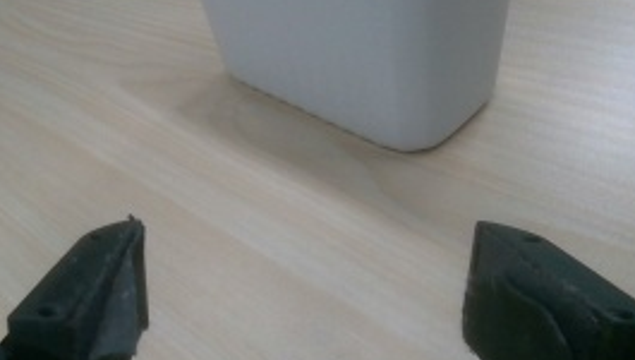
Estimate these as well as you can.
Operator: I want to know how far the spot at x=607, y=198 is from the camera.
Options: 24.9 in | 43.2 in | 8.3 in | 14.3 in
Robot: 8.3 in
Operator: Distance of the spot at x=94, y=22 from the lens?
Options: 9.3 in | 15.3 in
Robot: 15.3 in
Operator: Which one's further back, the spot at x=439, y=116 or the spot at x=224, y=97?
Options: the spot at x=224, y=97 | the spot at x=439, y=116
Robot: the spot at x=224, y=97
Operator: Judging from the image, how far is the spot at x=29, y=334 from the spot at x=466, y=20?
Options: 7.3 in | 14.0 in
Robot: 7.3 in
Operator: How far would I have to move to get from the spot at x=439, y=116 to the spot at x=94, y=22 in a straight line?
Options: 22.0 in | 11.4 in | 5.9 in | 42.4 in
Robot: 11.4 in
Operator: Give the depth of the spot at x=29, y=334 relative to the camera.
Options: 2.4 in | 4.2 in | 1.3 in
Robot: 2.4 in
